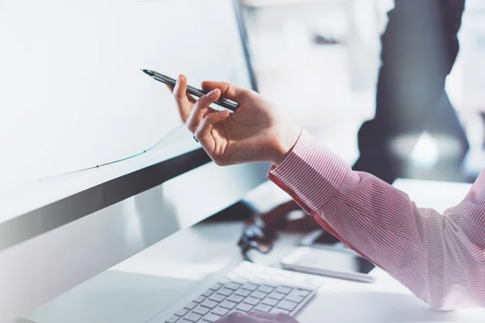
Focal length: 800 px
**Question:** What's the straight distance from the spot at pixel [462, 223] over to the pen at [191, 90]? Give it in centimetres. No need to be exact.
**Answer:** 42 cm

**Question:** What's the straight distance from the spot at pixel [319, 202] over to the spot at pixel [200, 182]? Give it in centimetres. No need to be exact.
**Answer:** 18 cm

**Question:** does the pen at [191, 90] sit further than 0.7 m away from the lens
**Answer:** Yes

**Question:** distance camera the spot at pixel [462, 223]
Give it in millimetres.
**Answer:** 1104 mm

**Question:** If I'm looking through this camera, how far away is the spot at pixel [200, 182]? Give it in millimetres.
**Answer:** 1156 mm

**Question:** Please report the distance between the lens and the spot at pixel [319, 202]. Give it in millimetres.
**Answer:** 1079 mm

